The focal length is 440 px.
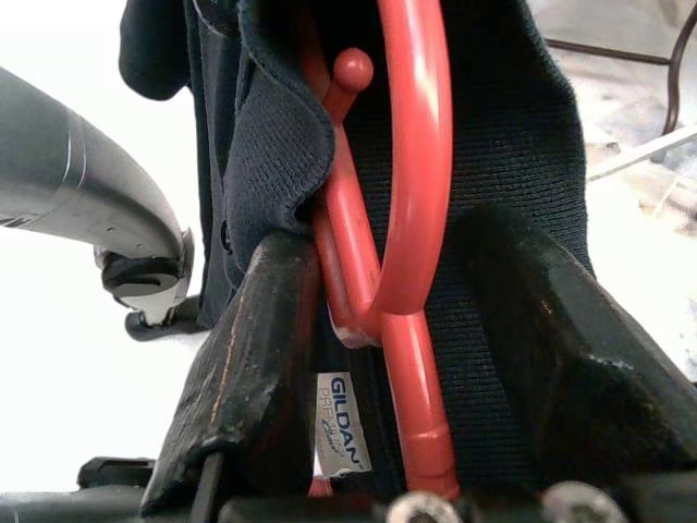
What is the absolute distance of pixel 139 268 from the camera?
437 mm

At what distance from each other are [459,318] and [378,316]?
29mm

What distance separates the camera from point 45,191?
0.29 metres

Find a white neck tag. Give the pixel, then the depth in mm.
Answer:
(343, 422), 111 mm

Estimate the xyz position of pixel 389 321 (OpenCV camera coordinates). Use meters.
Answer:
(0.007, 0.012, 0.076)

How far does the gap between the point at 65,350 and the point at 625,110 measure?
1319 mm

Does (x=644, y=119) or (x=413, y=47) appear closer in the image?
(x=413, y=47)

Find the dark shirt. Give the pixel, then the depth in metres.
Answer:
[512, 131], 0.103 metres

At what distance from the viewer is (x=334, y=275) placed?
0.09 metres

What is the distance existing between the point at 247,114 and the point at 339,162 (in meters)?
0.02

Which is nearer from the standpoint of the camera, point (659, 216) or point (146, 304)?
point (146, 304)

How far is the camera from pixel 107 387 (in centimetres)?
71.6

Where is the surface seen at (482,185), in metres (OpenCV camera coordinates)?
(0.031, -0.016, 0.104)

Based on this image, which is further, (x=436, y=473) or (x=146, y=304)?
(x=146, y=304)

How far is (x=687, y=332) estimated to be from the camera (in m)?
0.88

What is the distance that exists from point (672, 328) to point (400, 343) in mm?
1041

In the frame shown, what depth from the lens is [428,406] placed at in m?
0.07

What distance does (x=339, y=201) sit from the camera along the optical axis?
8.6 centimetres

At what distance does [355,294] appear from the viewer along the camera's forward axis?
8.2 centimetres
